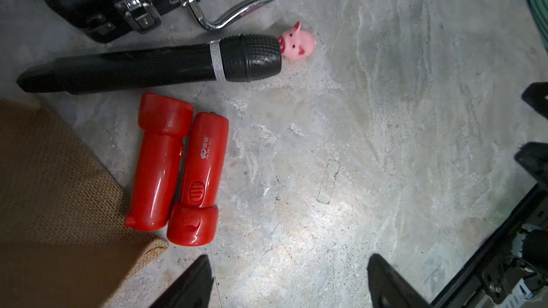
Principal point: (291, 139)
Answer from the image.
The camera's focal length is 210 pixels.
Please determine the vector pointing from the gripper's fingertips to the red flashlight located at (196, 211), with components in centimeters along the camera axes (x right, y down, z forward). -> (-9.0, 1.0, 10.4)
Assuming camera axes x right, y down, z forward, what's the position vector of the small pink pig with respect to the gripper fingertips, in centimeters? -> (0.9, -15.5, 12.6)
